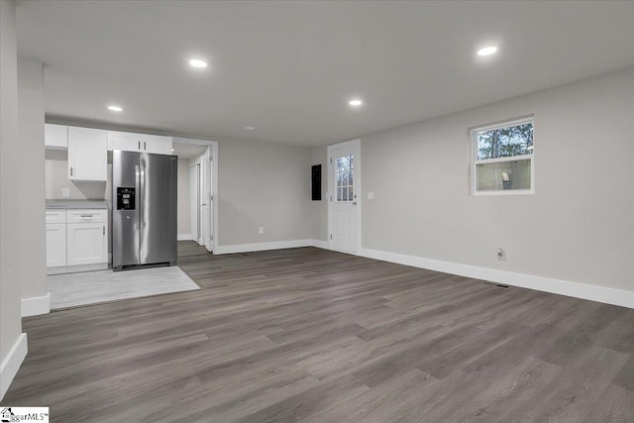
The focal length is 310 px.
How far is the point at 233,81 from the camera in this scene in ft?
10.9

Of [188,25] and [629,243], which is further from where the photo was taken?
[629,243]

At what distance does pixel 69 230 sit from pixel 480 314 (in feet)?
17.2

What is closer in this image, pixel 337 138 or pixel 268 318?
pixel 268 318

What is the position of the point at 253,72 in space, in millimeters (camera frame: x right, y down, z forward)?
(-635, -1379, 3086)

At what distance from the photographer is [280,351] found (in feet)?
7.00

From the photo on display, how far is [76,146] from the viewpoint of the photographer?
4.67m

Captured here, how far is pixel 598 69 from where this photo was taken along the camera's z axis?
3.01 meters

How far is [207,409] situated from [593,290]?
377 cm

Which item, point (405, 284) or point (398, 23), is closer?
point (398, 23)

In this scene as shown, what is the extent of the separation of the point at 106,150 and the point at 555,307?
6184 mm

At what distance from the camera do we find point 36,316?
9.18 ft

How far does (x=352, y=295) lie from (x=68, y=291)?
10.6 feet

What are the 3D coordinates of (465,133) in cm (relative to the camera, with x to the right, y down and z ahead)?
(207, -109, 433)

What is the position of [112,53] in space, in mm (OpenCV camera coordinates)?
(-1783, -1373, 2705)

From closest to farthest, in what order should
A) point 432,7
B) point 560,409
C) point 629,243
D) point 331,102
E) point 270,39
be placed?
point 560,409
point 432,7
point 270,39
point 629,243
point 331,102

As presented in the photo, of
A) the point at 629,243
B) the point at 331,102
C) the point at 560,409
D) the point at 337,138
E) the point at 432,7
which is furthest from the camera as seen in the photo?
the point at 337,138

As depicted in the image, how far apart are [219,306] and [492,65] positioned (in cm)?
348

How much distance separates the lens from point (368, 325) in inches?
102

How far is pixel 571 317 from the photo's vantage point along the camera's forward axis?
8.98 feet

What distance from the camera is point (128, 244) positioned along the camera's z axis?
474 cm

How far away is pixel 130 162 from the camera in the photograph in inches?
187

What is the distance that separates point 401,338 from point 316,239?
5.07 metres
